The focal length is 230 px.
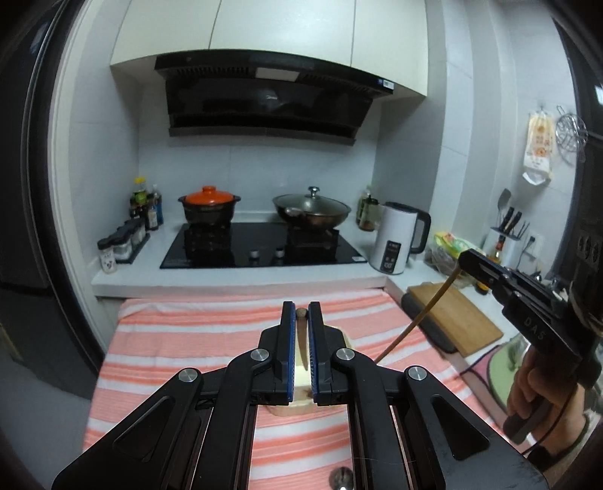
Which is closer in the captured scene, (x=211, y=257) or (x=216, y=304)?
(x=216, y=304)

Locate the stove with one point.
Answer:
(260,245)

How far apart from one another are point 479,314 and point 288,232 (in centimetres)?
83.8

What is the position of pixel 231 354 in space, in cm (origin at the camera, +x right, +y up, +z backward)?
(-15.8, -24.4, -48.4)

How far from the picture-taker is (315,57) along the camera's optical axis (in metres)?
0.592

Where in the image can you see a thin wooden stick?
(302,339)

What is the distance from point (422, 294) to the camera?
2.138ft

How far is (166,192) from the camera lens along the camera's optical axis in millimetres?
1004

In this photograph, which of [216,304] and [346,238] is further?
[346,238]

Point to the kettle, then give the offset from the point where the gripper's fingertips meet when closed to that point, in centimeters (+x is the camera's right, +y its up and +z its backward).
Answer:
(400,238), offset (34.4, 7.4, -61.2)

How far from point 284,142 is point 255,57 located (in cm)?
51.4

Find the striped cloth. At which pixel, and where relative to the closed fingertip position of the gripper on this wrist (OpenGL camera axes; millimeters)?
[196, 339], offset (-253, -188, -374)

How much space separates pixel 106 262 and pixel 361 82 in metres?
1.087

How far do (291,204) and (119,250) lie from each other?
0.664 metres

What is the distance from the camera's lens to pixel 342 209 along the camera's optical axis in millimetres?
907

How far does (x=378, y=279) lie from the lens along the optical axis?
785 mm

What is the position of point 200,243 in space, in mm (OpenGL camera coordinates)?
(-369, 22, -813)

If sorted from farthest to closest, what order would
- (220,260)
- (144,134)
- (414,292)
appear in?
(144,134)
(220,260)
(414,292)

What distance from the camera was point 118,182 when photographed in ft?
2.318

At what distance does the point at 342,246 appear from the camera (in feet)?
3.191

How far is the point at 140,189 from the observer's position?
2.854 feet
